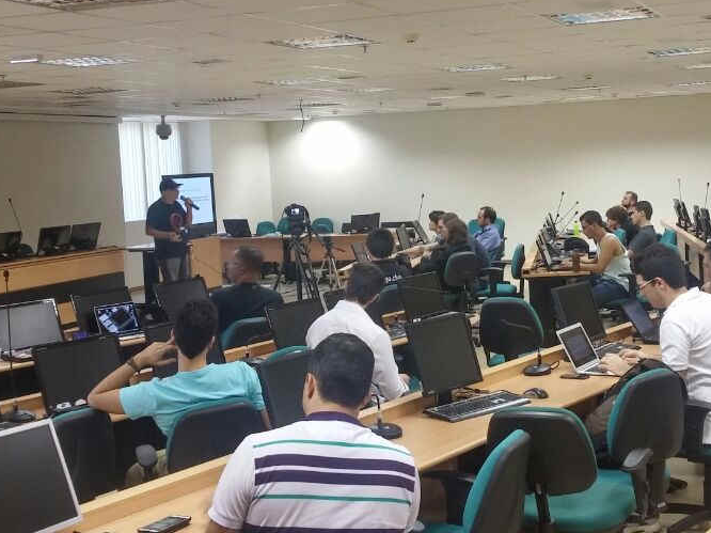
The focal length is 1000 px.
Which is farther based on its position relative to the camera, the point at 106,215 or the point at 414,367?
the point at 106,215

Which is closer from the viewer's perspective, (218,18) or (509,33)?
(218,18)

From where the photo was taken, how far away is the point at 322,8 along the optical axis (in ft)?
20.8

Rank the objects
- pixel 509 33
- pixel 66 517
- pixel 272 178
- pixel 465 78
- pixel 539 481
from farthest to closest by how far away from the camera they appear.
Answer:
pixel 272 178, pixel 465 78, pixel 509 33, pixel 539 481, pixel 66 517

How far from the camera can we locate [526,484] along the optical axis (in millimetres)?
3645

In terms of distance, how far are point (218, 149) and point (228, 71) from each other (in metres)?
9.09

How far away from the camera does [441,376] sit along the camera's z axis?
4664 mm

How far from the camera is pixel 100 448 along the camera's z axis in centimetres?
438

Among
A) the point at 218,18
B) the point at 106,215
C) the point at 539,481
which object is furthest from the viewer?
the point at 106,215

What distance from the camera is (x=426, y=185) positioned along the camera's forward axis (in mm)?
19013

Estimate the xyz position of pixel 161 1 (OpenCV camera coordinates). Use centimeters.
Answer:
(-114, -157, 596)

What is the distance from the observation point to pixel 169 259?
12441mm

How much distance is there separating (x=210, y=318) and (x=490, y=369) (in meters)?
1.78

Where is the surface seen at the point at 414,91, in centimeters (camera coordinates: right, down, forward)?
(82, -240, 1366)

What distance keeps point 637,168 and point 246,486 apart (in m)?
15.7

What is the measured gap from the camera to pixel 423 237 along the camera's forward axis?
13.4 metres

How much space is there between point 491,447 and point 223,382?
113cm

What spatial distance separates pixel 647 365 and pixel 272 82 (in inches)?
288

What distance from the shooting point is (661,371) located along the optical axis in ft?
13.1

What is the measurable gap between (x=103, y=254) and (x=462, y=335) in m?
9.92

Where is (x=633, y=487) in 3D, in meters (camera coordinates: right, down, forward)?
(1.14, 0.90, 4.07)

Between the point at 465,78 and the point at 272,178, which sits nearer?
the point at 465,78

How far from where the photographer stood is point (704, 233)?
38.1 ft
